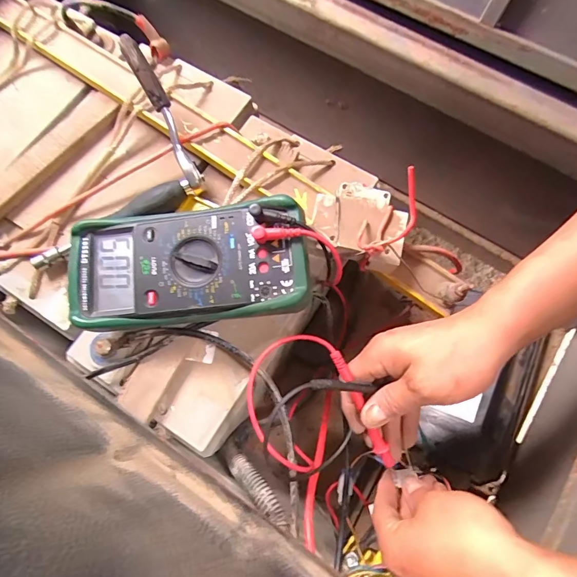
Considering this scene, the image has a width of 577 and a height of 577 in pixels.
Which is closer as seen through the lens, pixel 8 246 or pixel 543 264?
pixel 543 264

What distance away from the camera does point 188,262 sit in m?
0.318

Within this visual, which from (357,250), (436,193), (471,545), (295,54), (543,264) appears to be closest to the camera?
(471,545)

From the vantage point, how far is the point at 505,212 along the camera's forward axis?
2.024 ft

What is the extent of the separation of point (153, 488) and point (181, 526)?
2.4 centimetres

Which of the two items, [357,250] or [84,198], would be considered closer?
[357,250]

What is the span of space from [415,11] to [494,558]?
1.443ft

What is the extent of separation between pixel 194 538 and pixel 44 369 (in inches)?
5.17

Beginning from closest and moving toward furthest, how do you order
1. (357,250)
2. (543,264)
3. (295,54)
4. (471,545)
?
(471,545) → (543,264) → (357,250) → (295,54)

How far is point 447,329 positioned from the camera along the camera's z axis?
0.967 ft

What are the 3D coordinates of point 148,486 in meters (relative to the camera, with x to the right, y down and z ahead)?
(-0.060, 0.084, 0.168)

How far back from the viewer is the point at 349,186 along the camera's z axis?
35.3 centimetres

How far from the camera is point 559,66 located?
334mm

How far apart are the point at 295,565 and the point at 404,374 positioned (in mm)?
164

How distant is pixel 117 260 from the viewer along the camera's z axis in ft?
1.107

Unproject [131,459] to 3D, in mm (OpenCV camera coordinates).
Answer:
(-73, 80, 183)

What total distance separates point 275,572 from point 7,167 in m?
0.464

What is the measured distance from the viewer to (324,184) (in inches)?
16.39

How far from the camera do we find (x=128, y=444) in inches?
7.76

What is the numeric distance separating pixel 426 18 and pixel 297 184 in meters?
0.192

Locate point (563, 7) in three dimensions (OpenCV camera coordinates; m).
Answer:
(0.231, -0.235, 0.329)

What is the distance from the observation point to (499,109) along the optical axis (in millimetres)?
346
